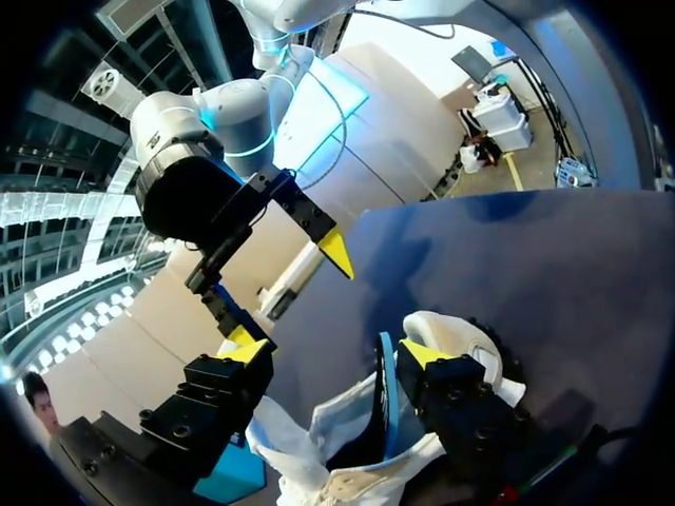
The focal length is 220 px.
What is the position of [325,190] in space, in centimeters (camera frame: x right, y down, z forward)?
(-9.1, -60.8, 193.1)

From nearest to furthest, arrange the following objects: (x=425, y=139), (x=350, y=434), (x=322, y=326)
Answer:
(x=350, y=434) → (x=322, y=326) → (x=425, y=139)

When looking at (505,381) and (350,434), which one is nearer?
(505,381)

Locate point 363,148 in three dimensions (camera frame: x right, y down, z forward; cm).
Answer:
(26.1, -103.6, 190.5)

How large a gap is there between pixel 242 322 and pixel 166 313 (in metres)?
2.484

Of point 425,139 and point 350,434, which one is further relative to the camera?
point 425,139

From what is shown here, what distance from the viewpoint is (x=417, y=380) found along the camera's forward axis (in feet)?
0.251

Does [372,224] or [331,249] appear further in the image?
[372,224]

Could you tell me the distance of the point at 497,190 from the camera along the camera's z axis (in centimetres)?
136.3

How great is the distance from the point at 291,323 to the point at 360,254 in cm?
32.0

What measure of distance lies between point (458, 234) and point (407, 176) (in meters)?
1.979

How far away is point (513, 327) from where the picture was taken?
0.520 feet

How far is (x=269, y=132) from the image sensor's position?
0.979ft

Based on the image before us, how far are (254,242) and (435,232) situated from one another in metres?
1.979

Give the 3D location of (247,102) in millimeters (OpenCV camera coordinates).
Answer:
(-115, -203, 223)

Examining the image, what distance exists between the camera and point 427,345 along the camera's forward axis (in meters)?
0.111

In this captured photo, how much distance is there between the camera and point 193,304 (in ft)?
6.892

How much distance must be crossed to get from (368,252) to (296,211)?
17.47 inches

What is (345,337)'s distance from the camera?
401 millimetres

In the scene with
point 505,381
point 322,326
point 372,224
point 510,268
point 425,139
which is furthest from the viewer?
point 425,139

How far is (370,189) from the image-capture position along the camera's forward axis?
6.621 ft

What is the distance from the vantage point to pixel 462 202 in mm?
369

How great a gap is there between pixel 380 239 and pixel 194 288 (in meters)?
0.488
